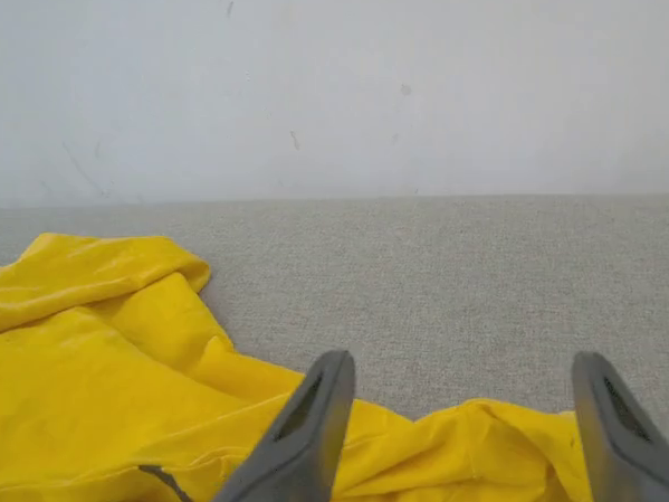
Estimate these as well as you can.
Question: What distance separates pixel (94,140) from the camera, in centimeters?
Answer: 67.7

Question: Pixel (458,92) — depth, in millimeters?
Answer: 523

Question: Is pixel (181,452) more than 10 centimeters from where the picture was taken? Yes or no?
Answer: yes

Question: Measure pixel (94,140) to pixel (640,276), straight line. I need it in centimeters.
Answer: 58.7

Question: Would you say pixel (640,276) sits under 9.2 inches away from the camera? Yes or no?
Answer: no

